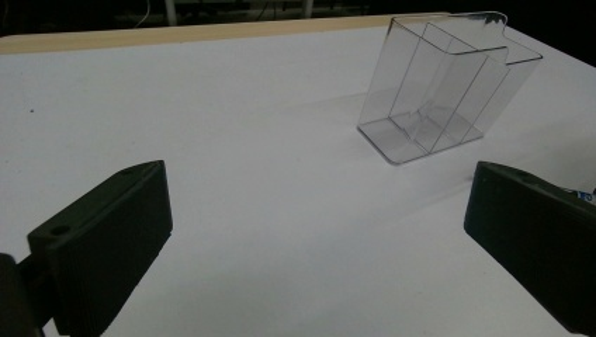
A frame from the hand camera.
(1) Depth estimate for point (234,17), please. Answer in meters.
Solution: around 2.016 m
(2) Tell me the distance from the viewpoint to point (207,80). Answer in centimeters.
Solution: around 31.9 cm
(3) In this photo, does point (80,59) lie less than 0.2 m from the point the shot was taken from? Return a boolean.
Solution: false
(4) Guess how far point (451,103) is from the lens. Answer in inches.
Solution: around 9.1 in
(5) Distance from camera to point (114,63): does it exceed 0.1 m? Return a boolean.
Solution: true
